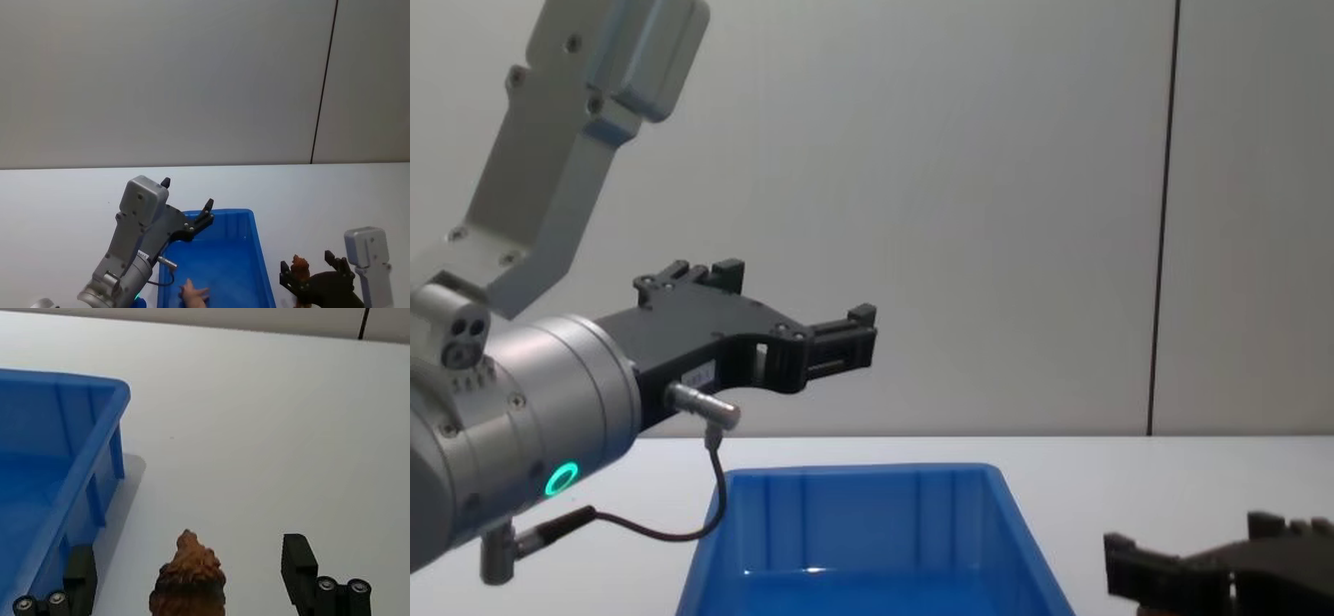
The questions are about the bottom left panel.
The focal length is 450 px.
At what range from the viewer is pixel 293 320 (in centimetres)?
51.6

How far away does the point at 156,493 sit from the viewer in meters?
0.327

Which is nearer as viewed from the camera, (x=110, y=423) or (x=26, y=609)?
(x=26, y=609)

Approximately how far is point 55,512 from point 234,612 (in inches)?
4.66

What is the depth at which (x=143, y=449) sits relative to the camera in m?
0.363

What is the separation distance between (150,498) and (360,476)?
15.9 centimetres

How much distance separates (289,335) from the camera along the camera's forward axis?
51.2 centimetres

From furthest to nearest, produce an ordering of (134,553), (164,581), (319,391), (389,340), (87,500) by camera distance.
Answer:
(389,340) → (319,391) → (134,553) → (87,500) → (164,581)

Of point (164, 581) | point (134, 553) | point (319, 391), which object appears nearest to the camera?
point (164, 581)

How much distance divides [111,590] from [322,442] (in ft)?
0.685

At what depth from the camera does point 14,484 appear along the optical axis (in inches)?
12.64

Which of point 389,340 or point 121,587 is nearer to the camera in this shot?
point 121,587

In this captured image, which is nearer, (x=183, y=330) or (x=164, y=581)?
(x=164, y=581)

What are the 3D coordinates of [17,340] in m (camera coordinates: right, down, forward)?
(-0.216, -0.140, 0.497)

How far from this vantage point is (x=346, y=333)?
1.688 feet

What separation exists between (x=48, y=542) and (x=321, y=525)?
18.7cm

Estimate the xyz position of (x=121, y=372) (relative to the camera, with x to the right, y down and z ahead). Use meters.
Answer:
(-0.086, -0.092, 0.450)

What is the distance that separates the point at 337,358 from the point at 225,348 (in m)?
0.119

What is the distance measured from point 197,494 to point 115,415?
0.090 meters

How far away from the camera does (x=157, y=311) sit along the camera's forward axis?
537 millimetres

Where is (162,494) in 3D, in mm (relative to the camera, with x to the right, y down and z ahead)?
(-31, 23, 326)

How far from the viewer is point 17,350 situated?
47.8cm

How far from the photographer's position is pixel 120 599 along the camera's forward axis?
26.3cm
